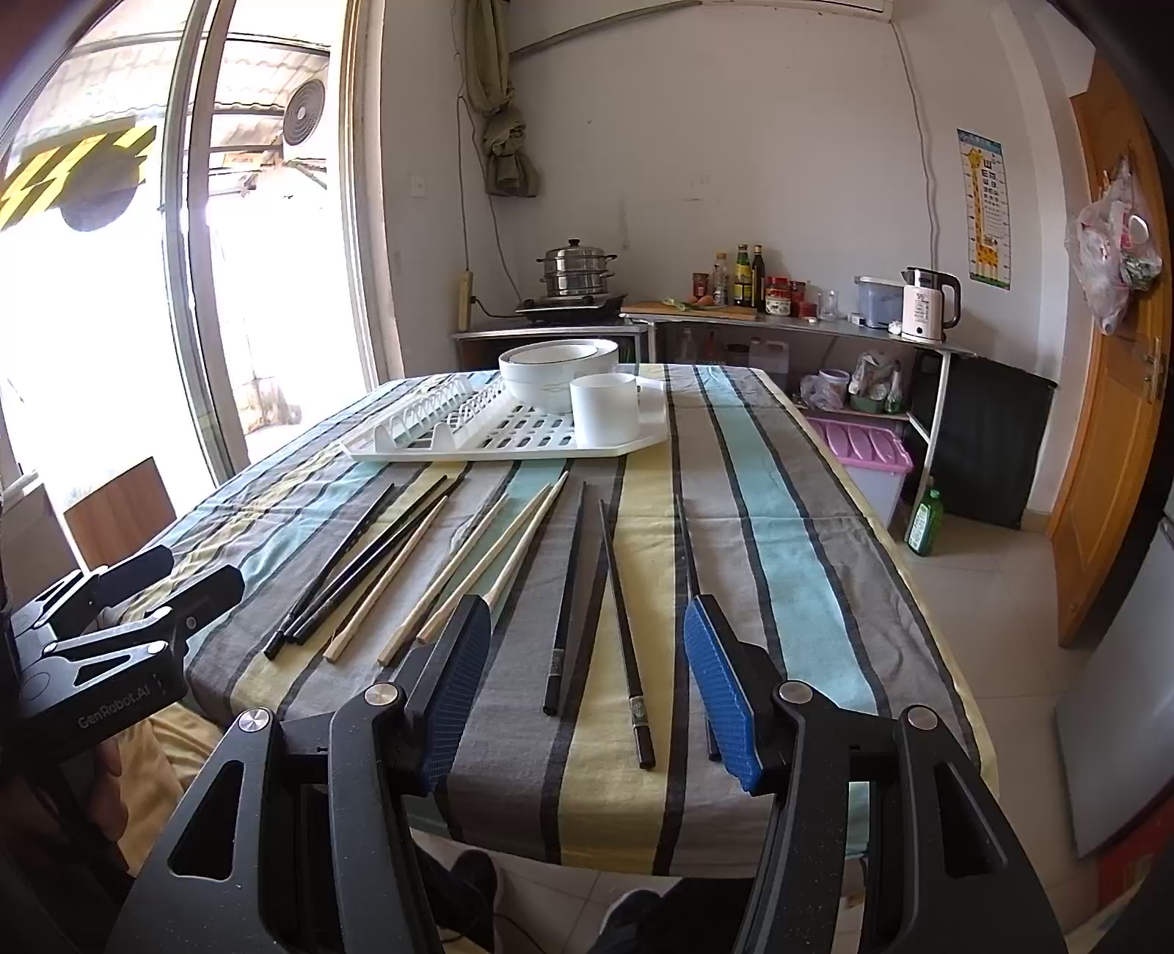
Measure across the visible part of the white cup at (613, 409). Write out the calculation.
Actual size ≈ 6.1 cm
Endpoints: (572, 413), (638, 407)
Apparent size = √((638 − 572)² + (413 − 407)²) = 66 px
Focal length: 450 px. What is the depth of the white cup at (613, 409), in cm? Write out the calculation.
Depth = focal length × actual size ÷ apparent size = 450 × 6.1 ÷ 66 = 41.6 cm
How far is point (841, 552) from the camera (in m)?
0.261
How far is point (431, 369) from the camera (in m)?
1.471
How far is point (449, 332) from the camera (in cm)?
152.7
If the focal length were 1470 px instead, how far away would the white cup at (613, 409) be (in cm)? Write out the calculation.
Depth = focal length × actual size ÷ apparent size = 1470 × 6.1 ÷ 66 = 135.9 cm
